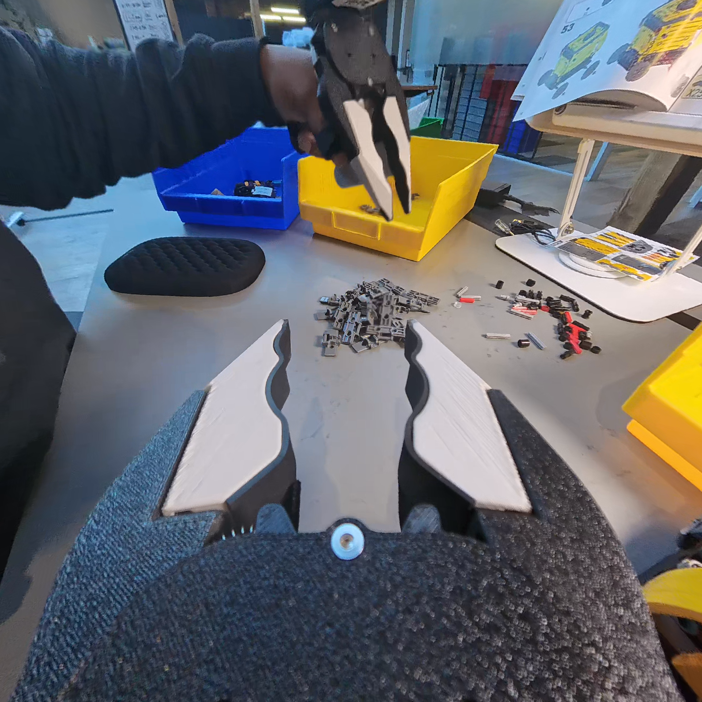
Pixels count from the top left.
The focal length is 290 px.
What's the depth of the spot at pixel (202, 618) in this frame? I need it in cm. The spot at pixel (202, 618) sits about 4.3 centimetres away.
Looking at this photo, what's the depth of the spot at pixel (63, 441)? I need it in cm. 21.4 centimetres, roughly.
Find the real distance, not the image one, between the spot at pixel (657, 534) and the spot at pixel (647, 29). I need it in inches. My estimate is 16.3 inches.
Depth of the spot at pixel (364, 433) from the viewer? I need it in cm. The depth is 22.0 centimetres.
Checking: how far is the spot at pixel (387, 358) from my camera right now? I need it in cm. The depth is 27.8 centimetres.
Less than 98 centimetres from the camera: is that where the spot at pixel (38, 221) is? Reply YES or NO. NO
